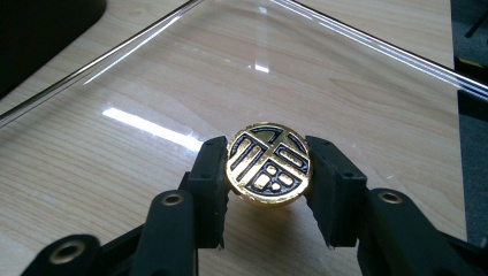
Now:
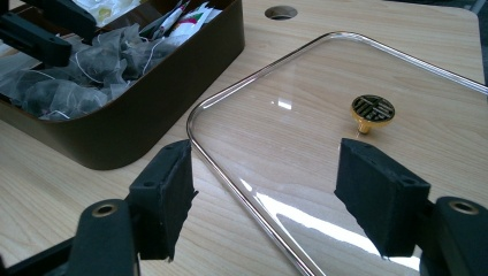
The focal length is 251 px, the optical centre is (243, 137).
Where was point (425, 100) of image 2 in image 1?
[371, 125]
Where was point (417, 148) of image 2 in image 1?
hidden
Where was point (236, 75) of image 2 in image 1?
[71, 66]
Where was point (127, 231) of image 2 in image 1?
on the gripper
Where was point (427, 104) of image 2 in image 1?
[374, 132]
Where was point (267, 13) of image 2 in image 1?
out of view
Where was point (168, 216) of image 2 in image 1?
on the gripper
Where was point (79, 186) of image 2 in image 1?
out of view
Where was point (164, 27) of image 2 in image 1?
out of view
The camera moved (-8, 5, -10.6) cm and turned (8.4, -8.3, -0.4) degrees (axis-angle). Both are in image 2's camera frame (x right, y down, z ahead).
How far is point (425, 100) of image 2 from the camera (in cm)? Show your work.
Same point in image 1: (371, 125)
Lens distortion: small
Corrected for the turn = (371, 125) rotated by (-8.4, 8.3, 0.4) degrees = (422, 164)
Shift in y = 164 - 100 = 64 px
Pixels from centre = 164 - 137 = 27 px
Depth = (focal length * move down - pixels from centre * move ahead) / shift = (251 * 5 - 27 * (-10.6)) / 64 = (1255 - (-286.2)) / 64 = 1541.2 / 64 = 24.1 cm
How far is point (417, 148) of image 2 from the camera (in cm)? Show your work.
Same point in image 1: hidden, so can't triangulate
Depth ≈ 20.6 cm
